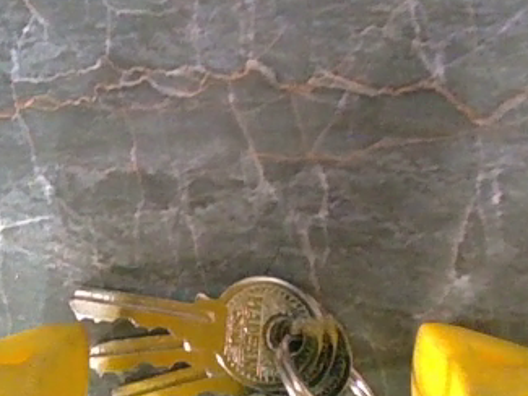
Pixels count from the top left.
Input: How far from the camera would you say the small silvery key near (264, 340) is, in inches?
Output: Estimated at 3.8 inches.
